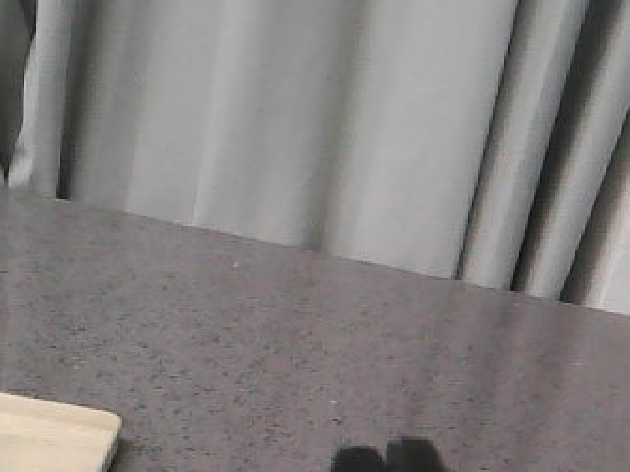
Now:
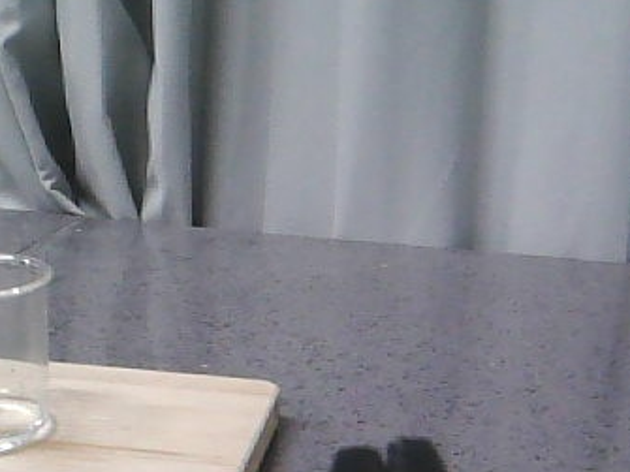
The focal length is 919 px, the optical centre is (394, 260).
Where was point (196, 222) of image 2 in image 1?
[61, 194]
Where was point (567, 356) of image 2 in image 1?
[377, 384]
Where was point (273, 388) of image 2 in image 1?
[117, 420]
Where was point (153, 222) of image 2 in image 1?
[19, 191]
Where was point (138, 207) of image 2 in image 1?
[5, 173]
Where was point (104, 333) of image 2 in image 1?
out of view
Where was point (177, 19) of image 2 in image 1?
[61, 6]
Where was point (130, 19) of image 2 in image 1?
out of view
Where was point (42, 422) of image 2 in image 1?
out of view
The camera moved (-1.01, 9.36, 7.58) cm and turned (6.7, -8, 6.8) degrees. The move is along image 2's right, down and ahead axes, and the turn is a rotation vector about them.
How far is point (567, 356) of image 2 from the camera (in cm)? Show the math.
Match in image 1: (377, 384)
Lens distortion: small
Without the rotation = (377, 384) rotated by (-6.7, 8, -6.8) degrees = (529, 491)
Disparity in y = 491 − 356 = 135 px
Pixels from centre = 491 − 260 = 231 px
Depth = (focal length × move down − pixels from centre × move ahead) ÷ disparity = (919 × 9.36 − 231 × 7.58) ÷ 135 = (8601.84 − 1750.98) ÷ 135 = 6850.86 ÷ 135 = 50.7 cm
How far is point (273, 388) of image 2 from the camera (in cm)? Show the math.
Match in image 1: (117, 420)
Lens distortion: small
Without the rotation = (117, 420) rotated by (-6.7, 8, -6.8) degrees = (273, 551)
Disparity in y = 551 − 388 = 163 px
Pixels from centre = 551 − 260 = 291 px
Depth = (focal length × move down − pixels from centre × move ahead) ÷ disparity = (919 × 9.36 − 291 × 7.58) ÷ 163 = (8601.84 − 2205.78) ÷ 163 = 6396.06 ÷ 163 = 39.2 cm
